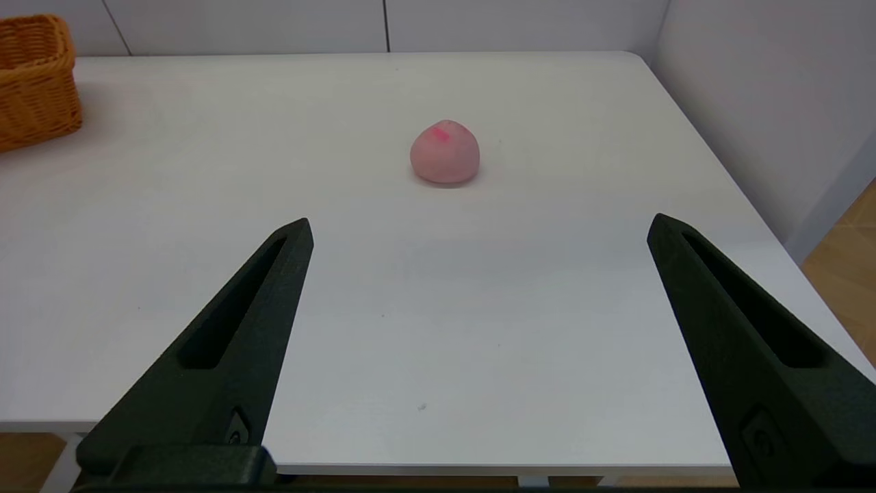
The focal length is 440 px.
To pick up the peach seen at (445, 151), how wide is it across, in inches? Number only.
2.5

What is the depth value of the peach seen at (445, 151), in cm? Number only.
39.4

